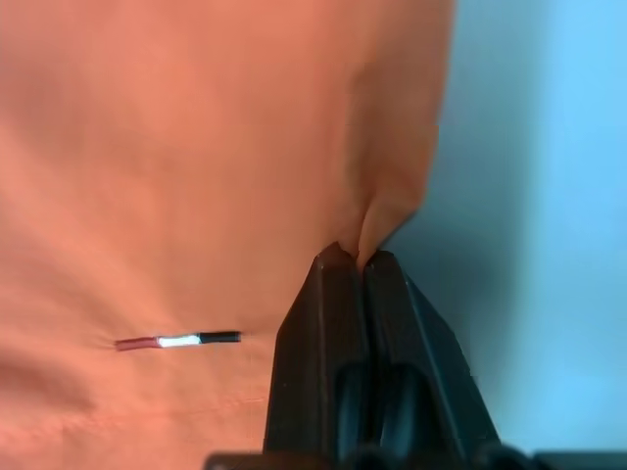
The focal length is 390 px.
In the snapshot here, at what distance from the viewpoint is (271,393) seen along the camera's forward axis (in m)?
0.062

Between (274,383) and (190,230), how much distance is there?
0.165ft

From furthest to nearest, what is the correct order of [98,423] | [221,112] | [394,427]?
[98,423]
[221,112]
[394,427]

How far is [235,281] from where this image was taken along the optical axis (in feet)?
0.327

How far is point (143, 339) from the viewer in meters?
0.105

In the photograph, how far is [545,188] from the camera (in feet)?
0.292

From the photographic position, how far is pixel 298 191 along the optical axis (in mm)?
92

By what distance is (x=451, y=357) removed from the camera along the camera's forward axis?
0.209 ft

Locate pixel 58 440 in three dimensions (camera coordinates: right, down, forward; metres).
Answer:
(-0.074, 0.061, 0.112)

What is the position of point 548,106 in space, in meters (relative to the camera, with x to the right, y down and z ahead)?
(0.054, -0.029, 0.086)

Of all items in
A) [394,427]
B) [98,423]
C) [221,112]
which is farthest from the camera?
[98,423]

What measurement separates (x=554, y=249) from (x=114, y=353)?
0.117 metres

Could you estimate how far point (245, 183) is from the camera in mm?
95

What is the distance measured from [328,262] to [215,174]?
0.128 feet

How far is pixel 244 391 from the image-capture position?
106 mm

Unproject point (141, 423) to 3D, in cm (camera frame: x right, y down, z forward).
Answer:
(-4.9, 5.5, 11.1)

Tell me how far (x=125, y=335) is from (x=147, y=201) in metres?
0.038

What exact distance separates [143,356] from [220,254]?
37mm

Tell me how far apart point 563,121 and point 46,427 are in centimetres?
15.9

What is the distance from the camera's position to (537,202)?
0.090 metres

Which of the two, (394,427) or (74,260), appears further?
(74,260)

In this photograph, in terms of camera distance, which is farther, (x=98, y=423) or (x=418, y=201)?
(x=98, y=423)
